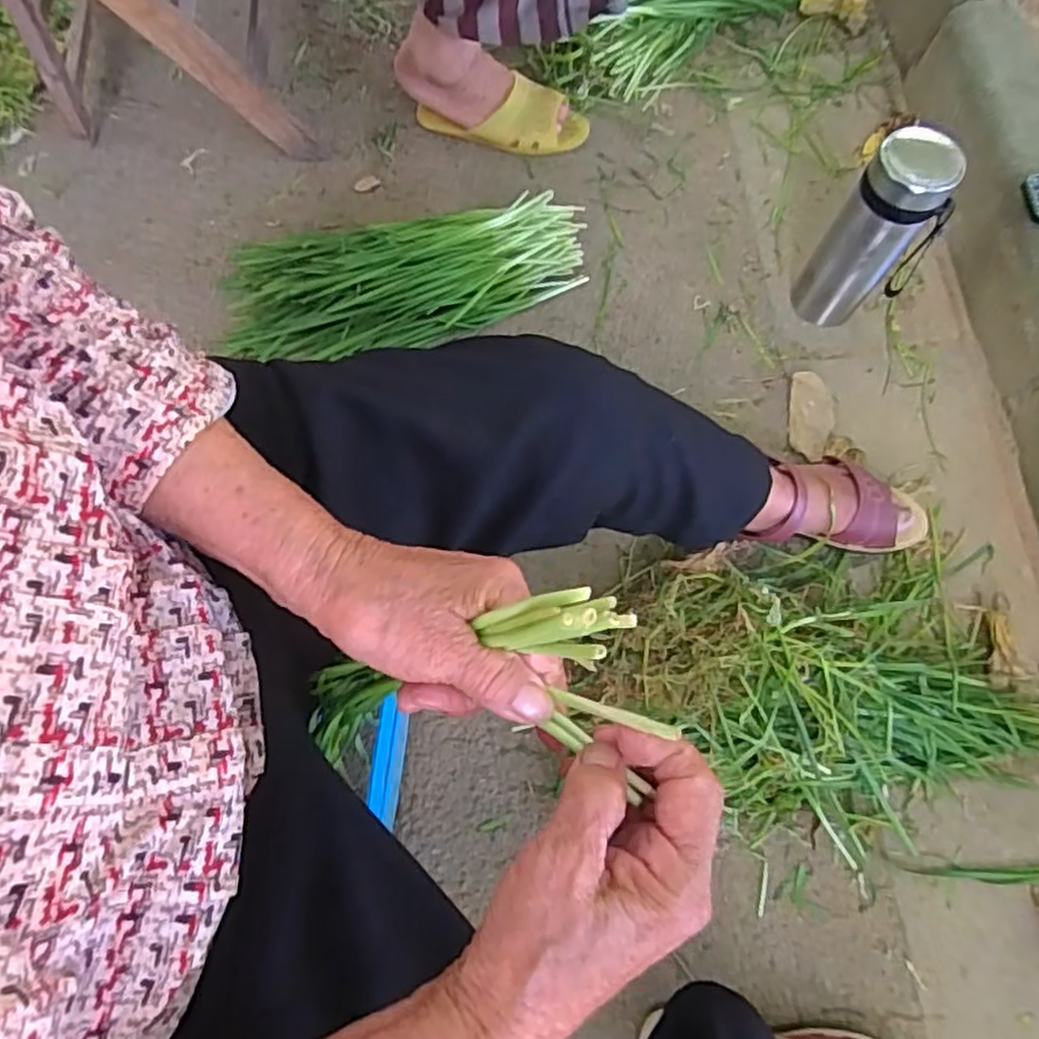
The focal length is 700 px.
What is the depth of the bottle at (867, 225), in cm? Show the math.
Edges: (939, 130), (817, 326)
Actual span ~ 26.3 cm
Span in pixels = sqrt((939 - 817)**2 + (326 - 130)**2) = 231 px
Distance = focal length * actual span / span in pixels = 700 * 26.3 / 231 = 79.7 cm
